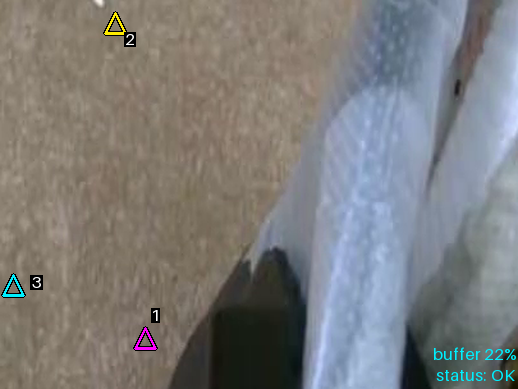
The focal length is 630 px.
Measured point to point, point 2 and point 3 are 18 centimeters apart.
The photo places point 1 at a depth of 38 centimeters.
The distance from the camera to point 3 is 38 centimeters.
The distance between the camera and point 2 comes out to 48 centimeters.
